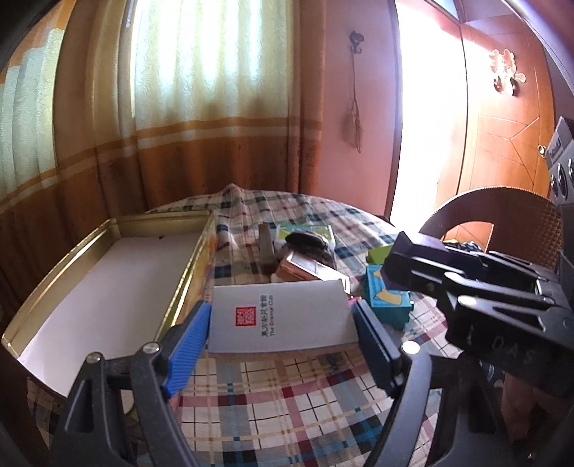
Operator: camera to the open gold tin at pixel x=107, y=287 distance pls
I need it in centimetres. Tell me briefly.
Robot: 19.8 centimetres.
Operator: What's the camera's distance to the white booklet at pixel x=282, y=313? I need it in centimetres. Tell me briefly.
Robot: Around 10.7 centimetres.
Operator: Tell me how far into the scene the purple block at pixel x=424, y=246 sits, measured from the camera. I need it in centimetres. Tell me briefly.
Robot: Roughly 11.7 centimetres from the viewpoint.
